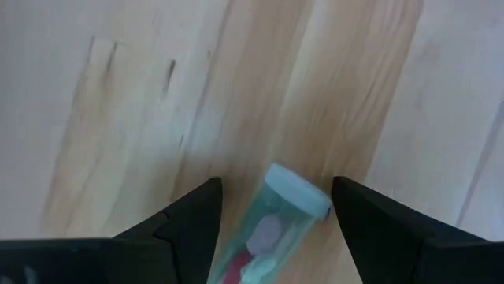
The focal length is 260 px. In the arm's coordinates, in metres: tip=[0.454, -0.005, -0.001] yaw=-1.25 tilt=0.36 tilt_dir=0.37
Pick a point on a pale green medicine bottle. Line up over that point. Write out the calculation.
Pale green medicine bottle: at (264, 236)
Spot straight below the gripper: (278, 189)
Offset right in the image ≈ -0.005 m
Offset up in the image ≈ -0.019 m
Image right, in the arm's axes = (cos(yaw), sin(yaw)) = (cos(-1.25), sin(-1.25)) = (0.315, -0.949)
Image up, in the arm's axes = (-sin(yaw), cos(yaw)) = (0.949, 0.315)
Move = offset right × image right + offset up × image up = -0.005 × (0.315, -0.949) + (-0.019) × (0.949, 0.315) = (-0.020, -0.001) m
Target = tip + move = (0.454, -0.005) + (-0.020, -0.001) = (0.434, -0.006) m
Distance to move = √((-0.020)² + (-0.001)²) = 0.02002 m
Lined up before the move (within 0.02 m)? 0.02002 ≥ 0.02, so no
